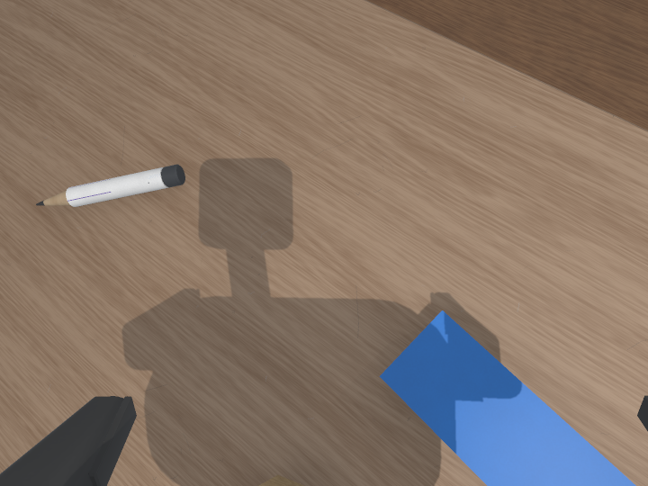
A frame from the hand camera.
The range from the camera to pixel (191, 463) is 307mm.
The camera sees the block at (491, 414) at a depth of 250mm.
Of pixel (526, 425) and the marker at (118, 187), the lower depth value goes to pixel (526, 425).
